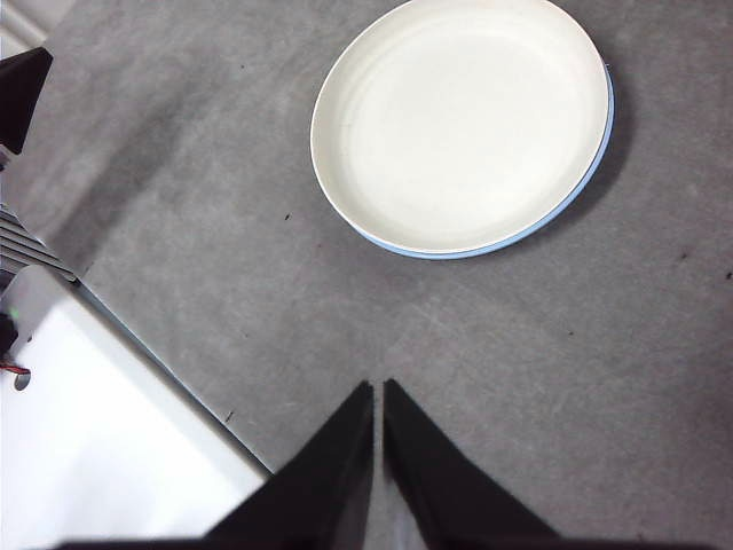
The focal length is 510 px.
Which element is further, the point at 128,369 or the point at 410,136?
the point at 128,369

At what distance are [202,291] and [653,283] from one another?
32.6cm

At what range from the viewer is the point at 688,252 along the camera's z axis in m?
0.297

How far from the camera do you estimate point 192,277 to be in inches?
16.95

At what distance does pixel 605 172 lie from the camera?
332mm

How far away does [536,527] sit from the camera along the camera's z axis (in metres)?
0.068

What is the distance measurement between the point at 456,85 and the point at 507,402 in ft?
0.770

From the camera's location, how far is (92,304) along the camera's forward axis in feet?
1.542

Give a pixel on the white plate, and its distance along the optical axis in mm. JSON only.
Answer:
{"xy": [462, 120], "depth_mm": 379}

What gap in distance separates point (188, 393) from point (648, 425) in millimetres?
315

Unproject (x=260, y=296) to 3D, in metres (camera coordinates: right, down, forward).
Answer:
(-0.089, 0.018, 0.400)

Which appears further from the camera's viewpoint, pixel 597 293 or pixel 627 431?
pixel 597 293

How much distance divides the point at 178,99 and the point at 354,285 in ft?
0.960

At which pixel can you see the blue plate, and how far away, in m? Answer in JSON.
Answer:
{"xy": [605, 138], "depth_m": 0.310}

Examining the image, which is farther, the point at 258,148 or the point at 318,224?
the point at 258,148

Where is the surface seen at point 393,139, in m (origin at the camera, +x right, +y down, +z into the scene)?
(0.014, -0.103, 0.395)

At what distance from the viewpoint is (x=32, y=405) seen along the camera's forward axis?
1.457 feet

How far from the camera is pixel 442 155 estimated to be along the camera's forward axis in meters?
0.375

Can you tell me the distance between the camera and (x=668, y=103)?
331mm
